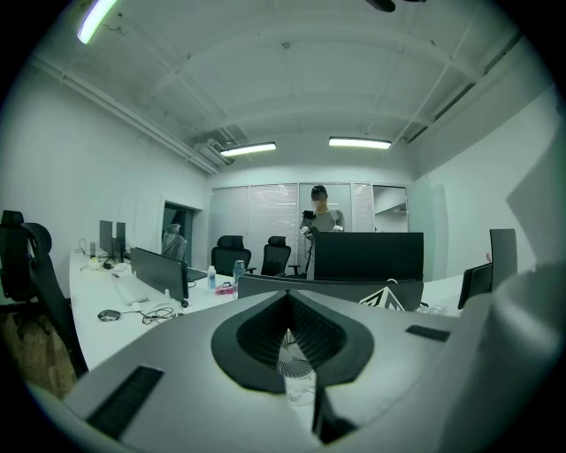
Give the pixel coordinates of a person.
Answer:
(319, 212)

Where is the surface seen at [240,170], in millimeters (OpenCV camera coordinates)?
(-1135, -1400, 3164)

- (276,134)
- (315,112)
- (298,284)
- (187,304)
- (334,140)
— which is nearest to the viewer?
(298,284)

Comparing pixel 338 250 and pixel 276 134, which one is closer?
pixel 338 250

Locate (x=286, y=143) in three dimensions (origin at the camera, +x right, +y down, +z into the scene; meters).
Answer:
(0.054, -2.001, 2.979)

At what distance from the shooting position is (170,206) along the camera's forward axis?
2.596 metres

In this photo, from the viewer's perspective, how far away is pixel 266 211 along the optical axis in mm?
2966

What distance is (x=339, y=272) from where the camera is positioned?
0.611 metres

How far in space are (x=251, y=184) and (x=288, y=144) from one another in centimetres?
133.6

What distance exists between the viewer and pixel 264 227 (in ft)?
9.659

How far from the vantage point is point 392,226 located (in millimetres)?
2480

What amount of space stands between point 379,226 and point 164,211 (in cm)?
478.9

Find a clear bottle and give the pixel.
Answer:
(299, 382)

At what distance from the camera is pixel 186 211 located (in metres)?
2.983

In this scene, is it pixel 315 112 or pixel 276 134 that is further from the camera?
pixel 276 134

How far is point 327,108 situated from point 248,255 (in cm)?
268.3

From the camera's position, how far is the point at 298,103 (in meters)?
1.917

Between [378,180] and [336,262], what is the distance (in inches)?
114.78

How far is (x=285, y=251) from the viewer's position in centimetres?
206.8
